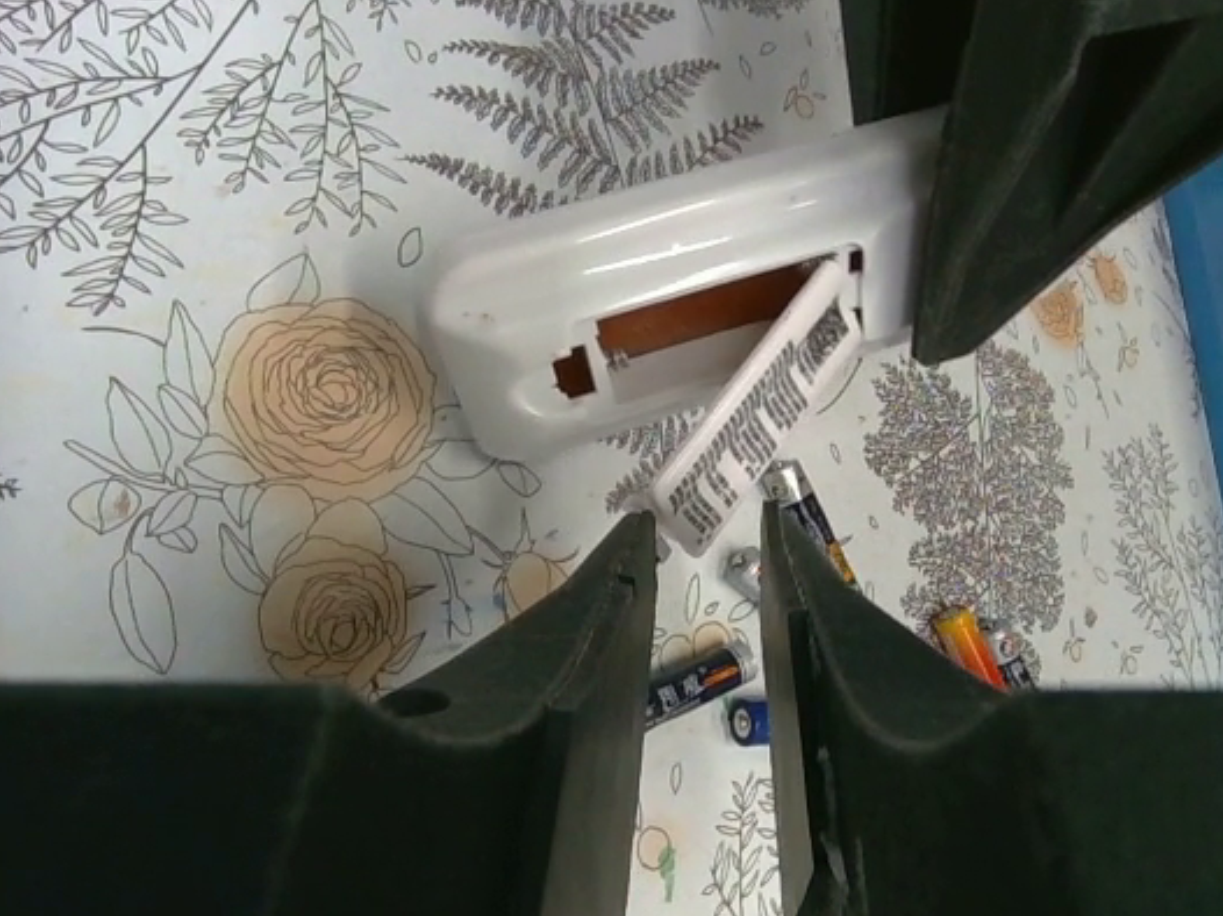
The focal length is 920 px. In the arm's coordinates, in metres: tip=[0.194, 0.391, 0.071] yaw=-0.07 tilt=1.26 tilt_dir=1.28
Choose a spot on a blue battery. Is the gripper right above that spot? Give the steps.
Blue battery: at (747, 712)
Going straight down, the gripper lands at: (706, 532)
Offset right in the picture ≈ 0.044 m
Offset up in the picture ≈ -0.028 m
Picture right, in the arm's axes = (cos(yaw), sin(yaw)) = (cos(-0.07), sin(-0.07)) = (0.998, -0.070)
Picture up, in the arm's axes = (-sin(yaw), cos(yaw)) = (0.070, 0.998)
Move = offset right × picture right + offset up × picture up = 0.044 × (0.998, -0.070) + (-0.028) × (0.070, 0.998) = (0.042, -0.031) m
Target = tip + move = (0.194, 0.391) + (0.042, -0.031) = (0.236, 0.360) m
Length of the move = √(0.042² + (-0.031)²) = 0.052 m
Lined up (within 0.02 m)? 0.052 ≥ 0.02, so no
